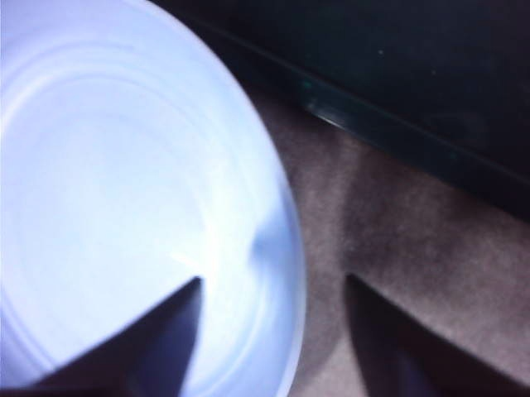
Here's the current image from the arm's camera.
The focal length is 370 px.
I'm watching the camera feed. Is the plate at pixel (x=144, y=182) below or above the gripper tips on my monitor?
In the image, the plate at pixel (x=144, y=182) is above the gripper tips.
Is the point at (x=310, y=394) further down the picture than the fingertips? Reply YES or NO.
YES.
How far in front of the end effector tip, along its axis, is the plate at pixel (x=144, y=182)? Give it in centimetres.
4.0 cm from the fingertips.
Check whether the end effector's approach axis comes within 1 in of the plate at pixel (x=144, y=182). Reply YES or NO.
NO
